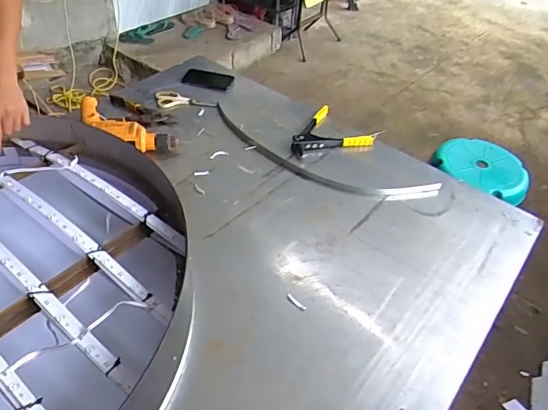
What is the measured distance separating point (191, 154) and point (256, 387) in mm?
685

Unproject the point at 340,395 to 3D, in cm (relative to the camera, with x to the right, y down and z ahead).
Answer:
(11.7, 33.2, 80.4)

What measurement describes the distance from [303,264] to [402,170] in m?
0.45

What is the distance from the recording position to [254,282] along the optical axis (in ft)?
3.21

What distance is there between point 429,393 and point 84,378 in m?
0.58

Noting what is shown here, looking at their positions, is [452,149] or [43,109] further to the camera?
[43,109]

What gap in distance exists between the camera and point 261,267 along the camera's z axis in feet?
3.31

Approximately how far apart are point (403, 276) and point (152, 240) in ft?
1.76

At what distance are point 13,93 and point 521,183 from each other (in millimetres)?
1433

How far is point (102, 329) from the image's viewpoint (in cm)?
84.3

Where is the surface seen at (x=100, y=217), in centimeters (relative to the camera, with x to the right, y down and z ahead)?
(-37.3, 2.6, 99.2)

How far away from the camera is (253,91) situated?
154.9 centimetres

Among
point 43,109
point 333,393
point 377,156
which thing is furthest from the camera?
point 43,109

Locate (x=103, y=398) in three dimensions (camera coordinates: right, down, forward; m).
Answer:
(-0.260, 0.296, 0.705)

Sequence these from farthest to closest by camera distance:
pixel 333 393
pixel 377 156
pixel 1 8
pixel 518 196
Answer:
pixel 518 196 → pixel 377 156 → pixel 1 8 → pixel 333 393

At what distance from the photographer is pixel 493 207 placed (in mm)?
1182

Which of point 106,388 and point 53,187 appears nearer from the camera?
point 106,388

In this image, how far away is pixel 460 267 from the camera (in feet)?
3.45

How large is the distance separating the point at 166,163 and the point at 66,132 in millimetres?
269

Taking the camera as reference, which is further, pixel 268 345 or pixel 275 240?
pixel 275 240

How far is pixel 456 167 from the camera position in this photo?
1452 mm

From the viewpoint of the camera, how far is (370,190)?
128.6 centimetres

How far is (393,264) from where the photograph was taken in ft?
3.42
